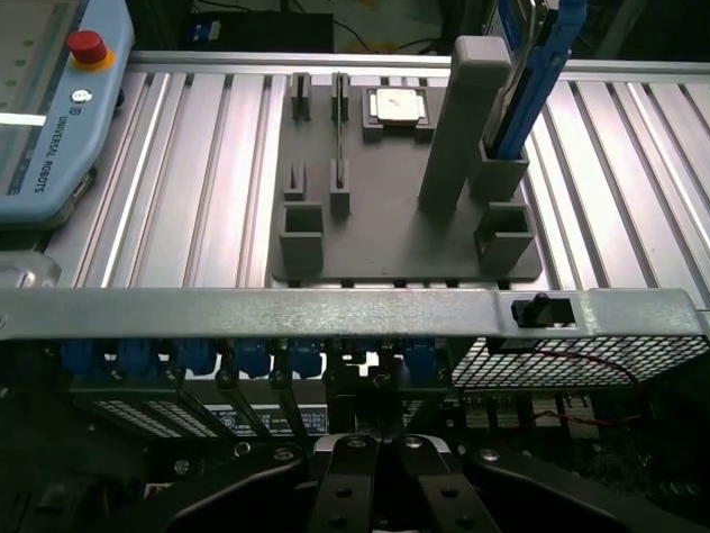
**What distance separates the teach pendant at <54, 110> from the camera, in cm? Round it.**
Around 38 cm

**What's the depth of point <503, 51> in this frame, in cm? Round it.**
Around 25 cm

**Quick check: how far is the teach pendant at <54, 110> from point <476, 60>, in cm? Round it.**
Around 35 cm

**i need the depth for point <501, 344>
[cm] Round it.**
Around 15 cm

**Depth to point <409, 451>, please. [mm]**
Around 106 mm

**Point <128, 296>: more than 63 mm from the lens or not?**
Yes

